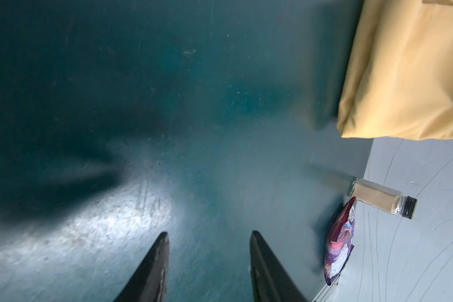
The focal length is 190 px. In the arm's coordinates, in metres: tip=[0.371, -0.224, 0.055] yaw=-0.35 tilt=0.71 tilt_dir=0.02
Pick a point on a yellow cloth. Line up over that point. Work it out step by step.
Yellow cloth: at (417, 65)
Going straight down, the gripper lands at: (162, 203)
Offset right in the image ~ 0.335 m
Offset up in the image ~ 0.098 m
Image right, in the arm's axes = (cos(yaw), sin(yaw)) = (cos(-0.35), sin(-0.35)) = (0.939, -0.343)
Image up, in the arm's axes = (-sin(yaw), cos(yaw)) = (0.343, 0.939)
Move = offset right * image right + offset up * image up = 0.335 * (0.939, -0.343) + 0.098 * (0.343, 0.939) = (0.348, -0.023) m
Target = tip + move = (0.371, -0.224) + (0.348, -0.023) = (0.719, -0.247) m
Distance to move = sqrt(0.348**2 + (-0.023)**2) = 0.349 m
Lined up already (within 0.02 m)? 0.349 >= 0.02, so no
